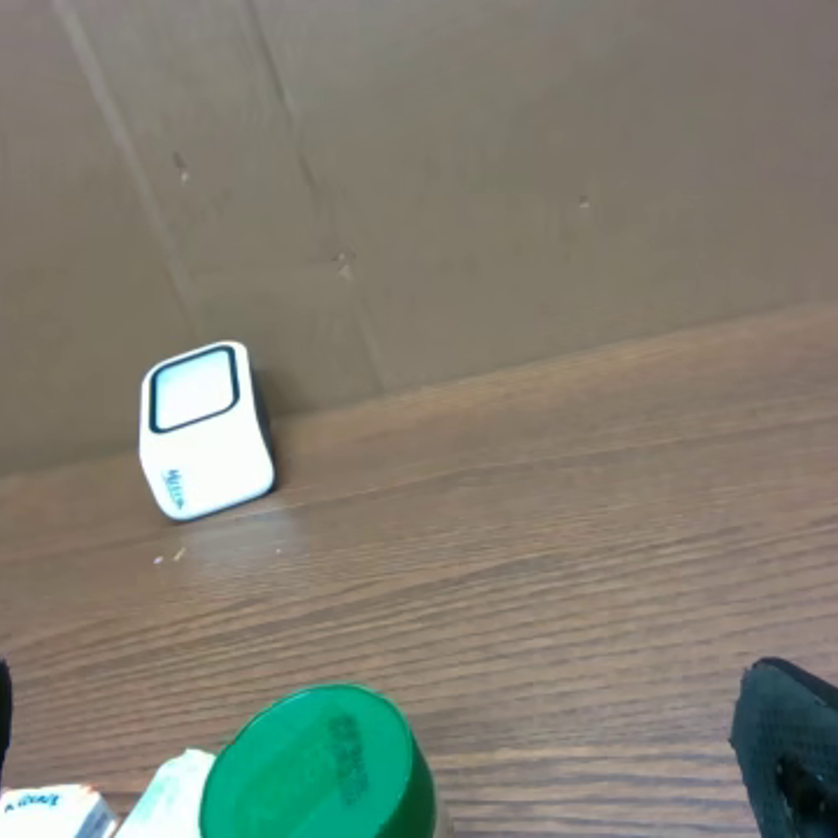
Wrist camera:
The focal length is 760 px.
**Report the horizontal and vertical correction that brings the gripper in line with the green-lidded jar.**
left 0.017 m / down 0.115 m

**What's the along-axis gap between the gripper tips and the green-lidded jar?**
approximately 0.083 m

